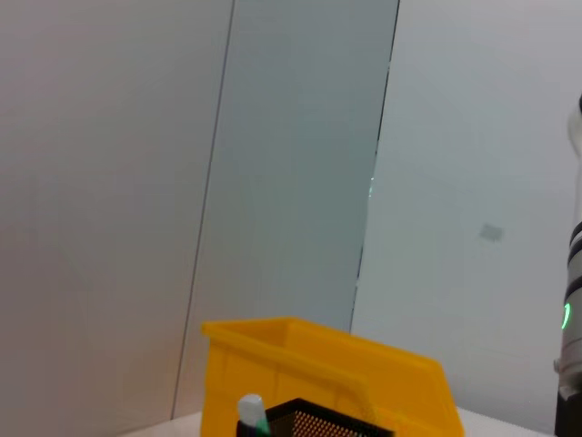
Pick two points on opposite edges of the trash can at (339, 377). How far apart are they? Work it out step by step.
True span ≈ 22.3 cm
Edges: (205, 377), (445, 377)
Span in pixels = 445 - 205 = 240 px
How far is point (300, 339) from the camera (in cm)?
61.2
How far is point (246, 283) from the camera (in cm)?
68.1
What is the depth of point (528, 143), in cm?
85.4
